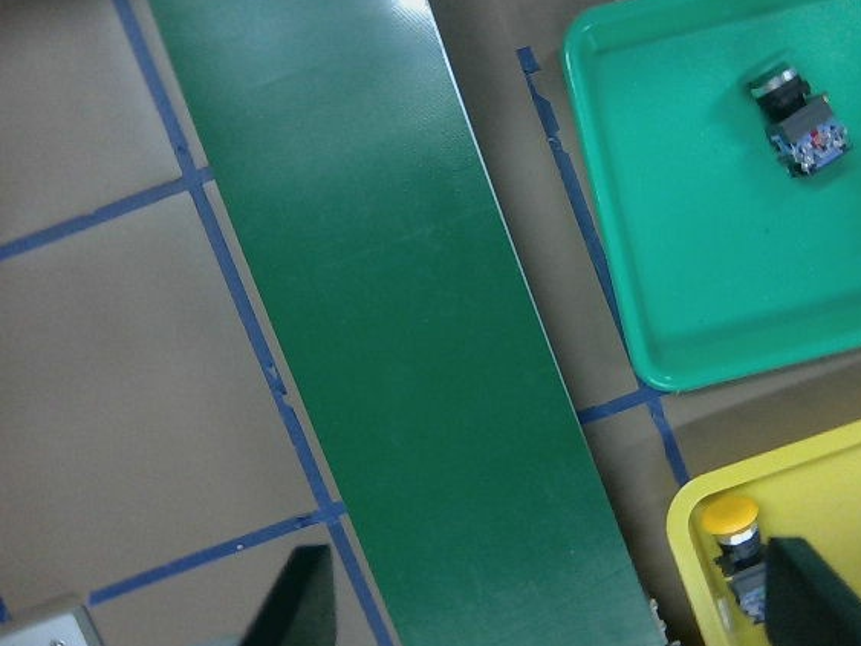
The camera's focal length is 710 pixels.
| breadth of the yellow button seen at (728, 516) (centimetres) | 3.5 |
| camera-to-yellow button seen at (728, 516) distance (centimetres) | 47.0 |
